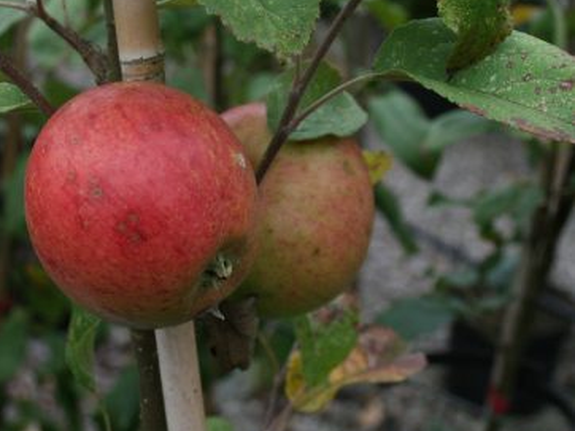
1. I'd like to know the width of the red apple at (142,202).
My estimate is 7.4 cm.
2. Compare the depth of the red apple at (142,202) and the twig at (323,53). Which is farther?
That would be the twig.
